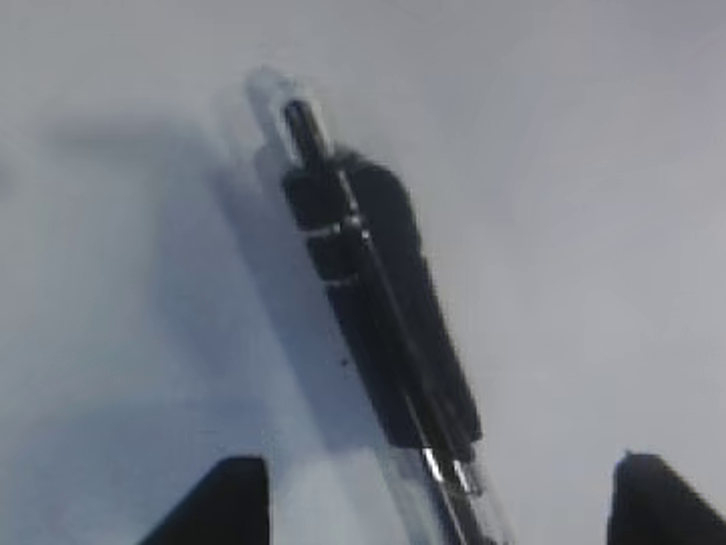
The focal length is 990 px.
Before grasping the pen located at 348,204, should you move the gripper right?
No.

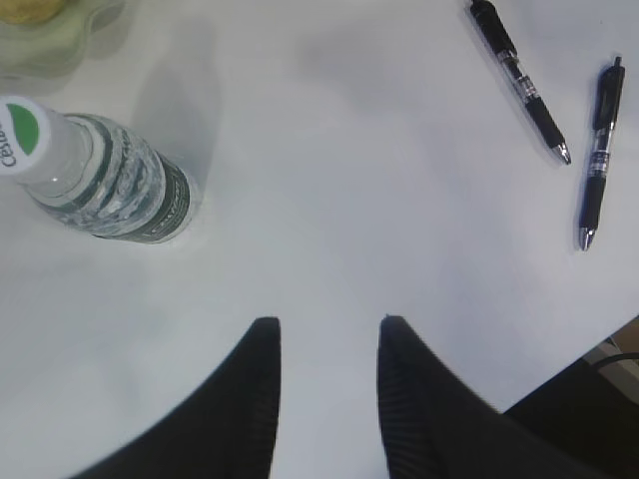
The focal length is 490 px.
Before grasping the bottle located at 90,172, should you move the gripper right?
No.

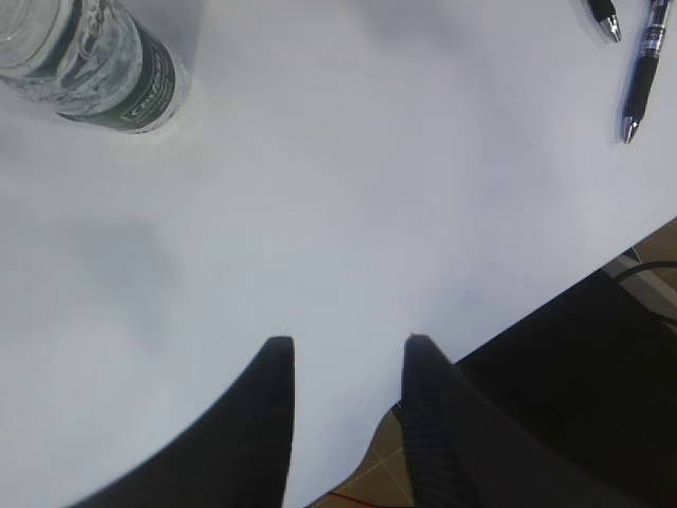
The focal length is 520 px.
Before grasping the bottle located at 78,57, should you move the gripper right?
No.

